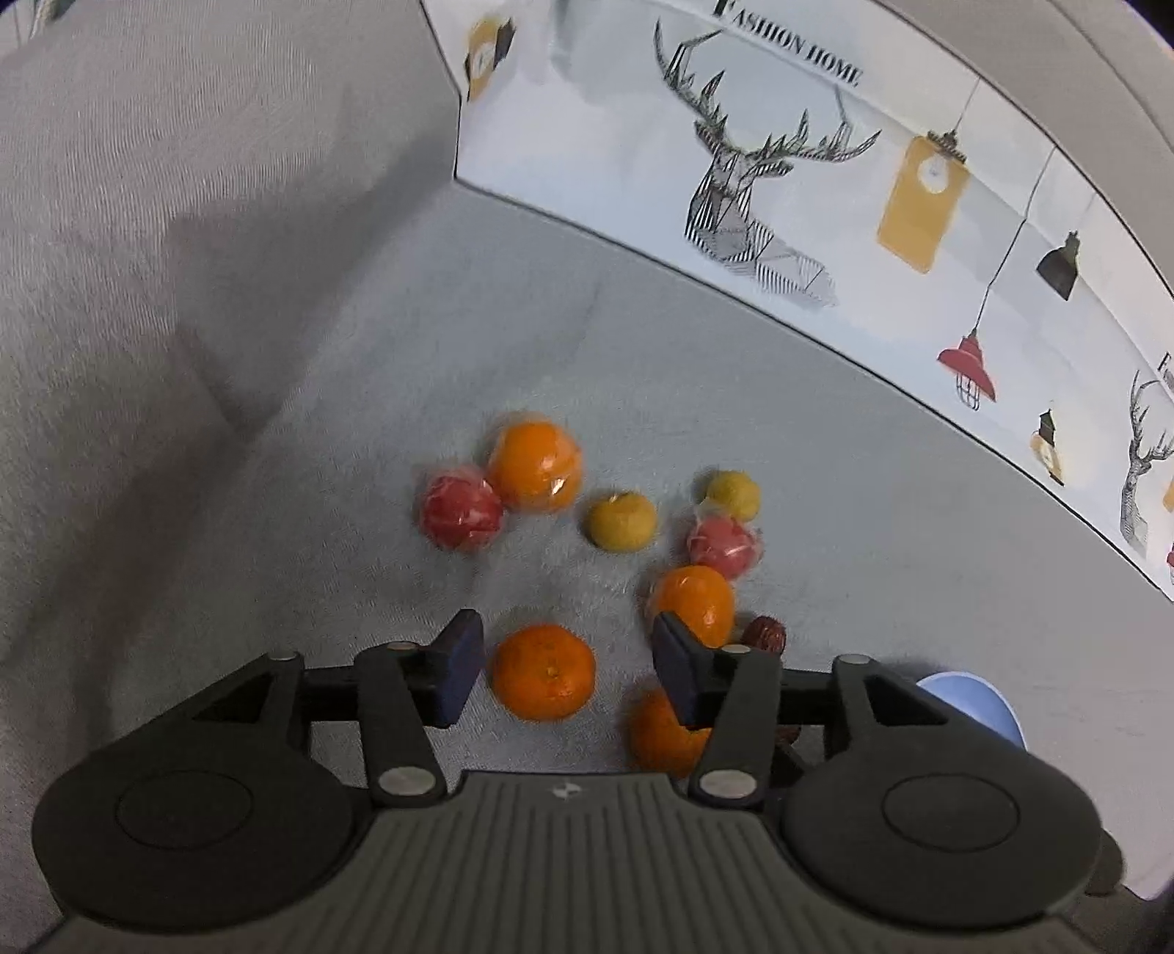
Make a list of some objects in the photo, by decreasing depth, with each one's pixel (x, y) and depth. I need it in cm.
small yellow-green fruit: [736, 493]; 24.9 cm
light blue bowl: [971, 693]; 23.7 cm
red wrapped fruit: [718, 541]; 23.2 cm
small yellow-green fruit: [625, 522]; 22.6 cm
orange fruit: [703, 599]; 21.3 cm
orange fruit: [535, 465]; 21.0 cm
red wrapped fruit: [459, 510]; 20.3 cm
orange fruit: [658, 743]; 18.9 cm
orange fruit: [541, 673]; 18.5 cm

